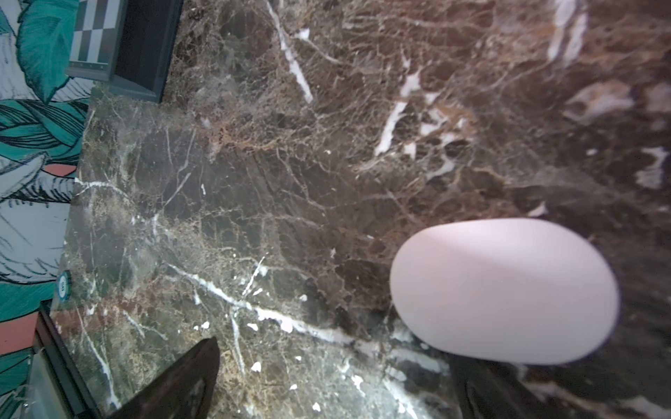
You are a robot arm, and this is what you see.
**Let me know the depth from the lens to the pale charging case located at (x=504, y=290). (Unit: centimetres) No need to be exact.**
7 centimeters or so.

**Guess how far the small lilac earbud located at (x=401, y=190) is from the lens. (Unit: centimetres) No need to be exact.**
I can't see the small lilac earbud here.

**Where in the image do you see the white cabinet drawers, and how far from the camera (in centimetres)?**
I don't see any white cabinet drawers in this image.

